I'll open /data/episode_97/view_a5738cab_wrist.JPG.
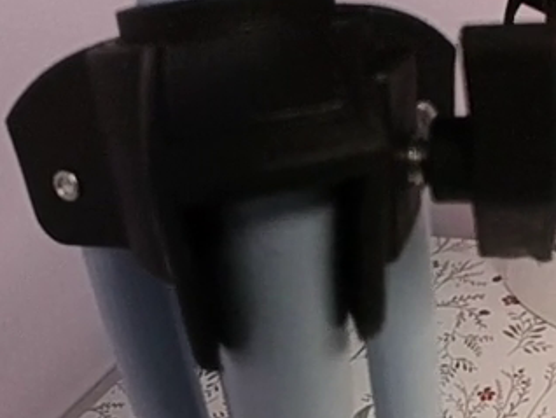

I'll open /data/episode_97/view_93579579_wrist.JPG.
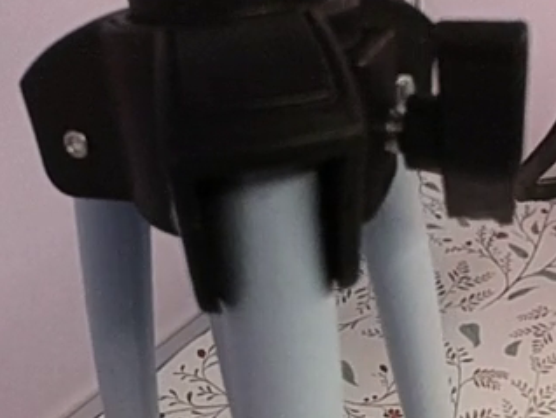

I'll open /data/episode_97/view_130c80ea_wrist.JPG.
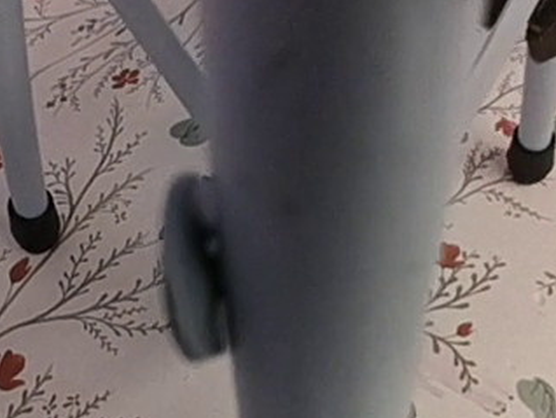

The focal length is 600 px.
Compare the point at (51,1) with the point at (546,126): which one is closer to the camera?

point at (546,126)

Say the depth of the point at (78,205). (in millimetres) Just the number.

235

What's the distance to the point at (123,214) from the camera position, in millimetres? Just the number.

231

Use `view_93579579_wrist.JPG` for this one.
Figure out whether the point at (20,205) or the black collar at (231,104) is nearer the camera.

black collar at (231,104)

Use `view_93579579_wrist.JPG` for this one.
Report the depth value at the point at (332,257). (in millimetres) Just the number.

62

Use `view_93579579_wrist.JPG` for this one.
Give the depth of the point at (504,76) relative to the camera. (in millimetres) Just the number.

73

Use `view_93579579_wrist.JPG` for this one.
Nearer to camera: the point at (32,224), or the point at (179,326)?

point at (32,224)

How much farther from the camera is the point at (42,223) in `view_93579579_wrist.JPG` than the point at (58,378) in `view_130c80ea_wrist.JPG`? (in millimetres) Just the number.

219

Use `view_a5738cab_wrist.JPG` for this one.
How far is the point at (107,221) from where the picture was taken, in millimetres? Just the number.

78

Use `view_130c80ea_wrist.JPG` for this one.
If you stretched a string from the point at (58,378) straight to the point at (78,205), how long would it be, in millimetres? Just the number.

75

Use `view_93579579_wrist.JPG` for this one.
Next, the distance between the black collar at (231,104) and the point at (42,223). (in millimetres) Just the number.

390

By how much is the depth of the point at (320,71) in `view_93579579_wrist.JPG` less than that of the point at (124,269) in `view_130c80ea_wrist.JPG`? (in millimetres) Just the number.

159

